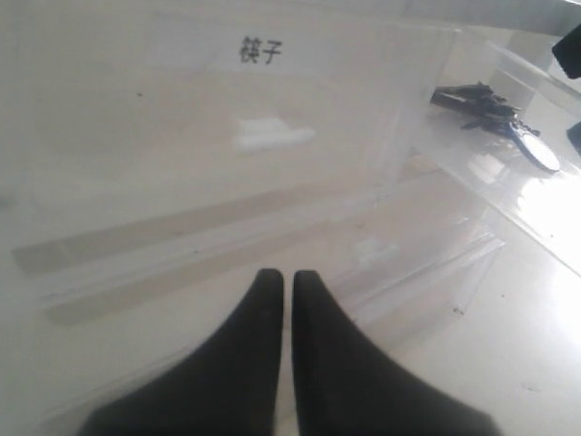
> From where the camera is, is the spot at pixel (523, 268) the more distant one compared to the spot at pixel (485, 419)? Return a boolean.
True
> the spot at pixel (245, 311) further from lens than the spot at pixel (495, 261)
Return a boolean.
False
> Guess how far the spot at pixel (394, 343) is from the lens.
34.1 cm
> The spot at pixel (549, 261) vs the spot at pixel (302, 344): is the first one nearer the camera? Return a boolean.
False
> The spot at pixel (549, 261) from the spot at pixel (495, 261), distance?
6.9 cm
> Taking depth into account, what's the distance between the spot at pixel (245, 311) and the spot at pixel (302, 344)?
1.7 cm
